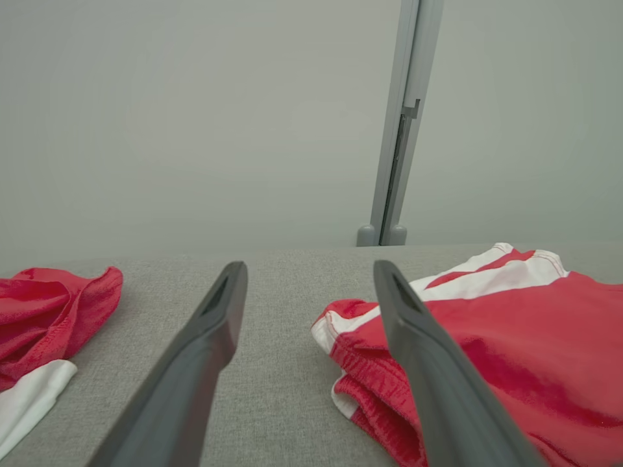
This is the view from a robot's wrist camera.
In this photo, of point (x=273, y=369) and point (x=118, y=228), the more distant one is point (x=118, y=228).
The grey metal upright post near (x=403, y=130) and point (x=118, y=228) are sixty-one centimetres apart.
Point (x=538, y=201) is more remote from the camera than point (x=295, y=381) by fifty-three centimetres.
